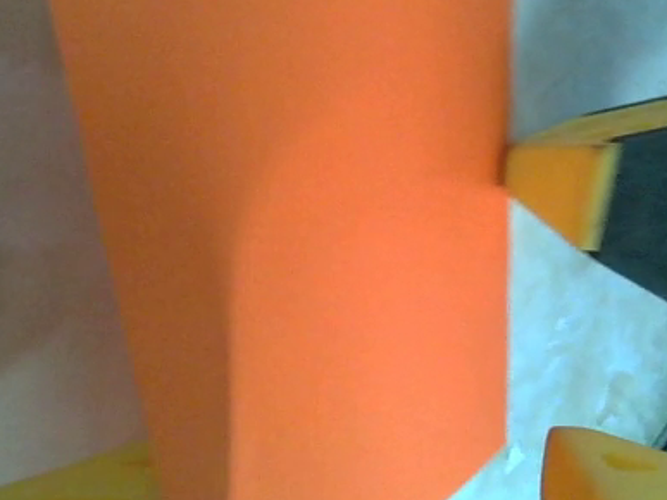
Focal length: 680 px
| pixel (168, 81) depth (from camera) | 12 centimetres. |
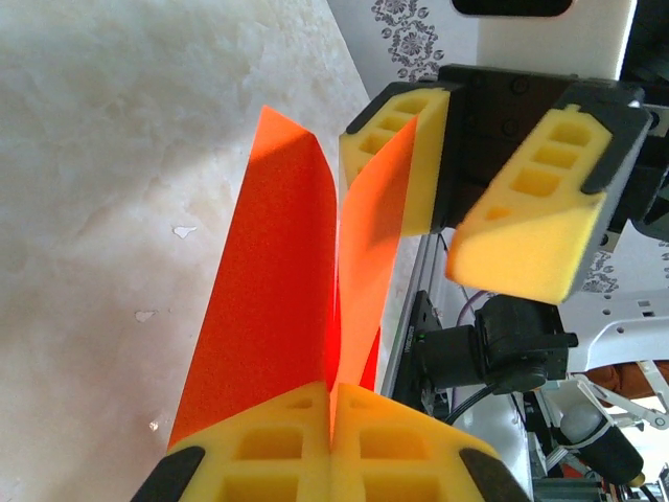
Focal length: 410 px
| pixel (446, 323) depth (from camera) | 60 centimetres. |
